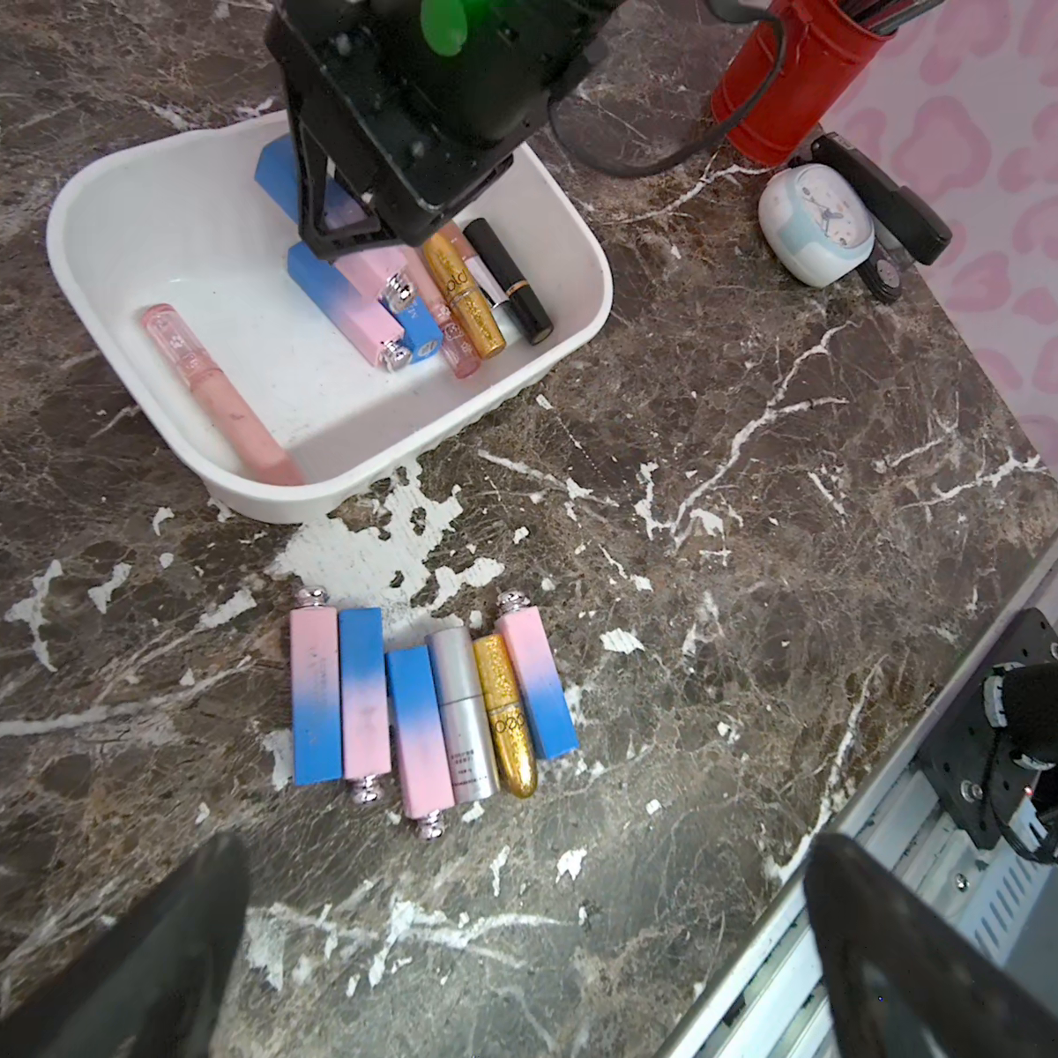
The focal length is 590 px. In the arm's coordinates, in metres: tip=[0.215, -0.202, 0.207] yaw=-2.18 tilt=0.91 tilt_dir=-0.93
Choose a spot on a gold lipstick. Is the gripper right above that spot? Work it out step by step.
Gold lipstick: at (515, 755)
Going straight down, the gripper lands at: (361, 807)
Error right in the image ≈ 0.067 m
Error up in the image ≈ 0.021 m
Image right, in the arm's axes = (cos(yaw), sin(yaw)) = (cos(-2.18), sin(-2.18)) = (-0.572, -0.820)
Image up, in the arm's axes = (-sin(yaw), cos(yaw)) = (0.820, -0.572)
Move = error right × image right + error up × image up = 0.067 × (-0.572, -0.820) + 0.021 × (0.820, -0.572) = (-0.021, -0.067) m
Target = tip + move = (0.215, -0.202) + (-0.021, -0.067) = (0.194, -0.269) m
Length of the move = √((-0.021)² + (-0.067)²) = 0.070 m
Lined up (within 0.02 m)? 0.070 ≥ 0.02, so no
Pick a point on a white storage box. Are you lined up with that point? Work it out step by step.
White storage box: at (168, 226)
Going straight down, the gripper lands at: (361, 807)
Error right in the image ≈ -0.118 m
Error up in the image ≈ 0.241 m
Image right, in the arm's axes = (cos(yaw), sin(yaw)) = (cos(-2.18), sin(-2.18)) = (-0.572, -0.820)
Image up, in the arm's axes = (-sin(yaw), cos(yaw)) = (0.820, -0.572)
Move = error right × image right + error up × image up = -0.118 × (-0.572, -0.820) + 0.241 × (0.820, -0.572) = (0.265, -0.041) m
Target = tip + move = (0.215, -0.202) + (0.265, -0.041) = (0.480, -0.243) m
Length of the move = √(0.265² + (-0.041)²) = 0.268 m
Lined up (within 0.02 m)? 0.268 ≥ 0.02, so no
